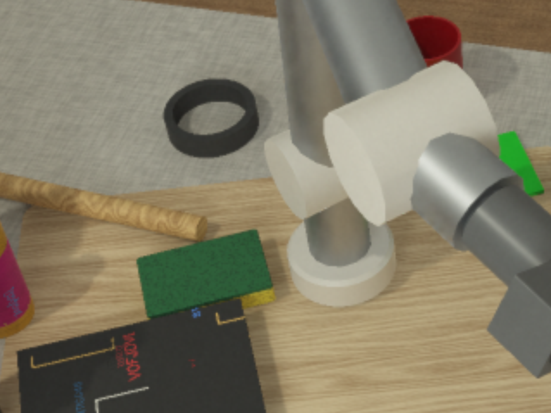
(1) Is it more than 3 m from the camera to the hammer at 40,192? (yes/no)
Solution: no
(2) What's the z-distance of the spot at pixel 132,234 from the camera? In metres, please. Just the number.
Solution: 1.38
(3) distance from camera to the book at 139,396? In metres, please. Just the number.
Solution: 1.20
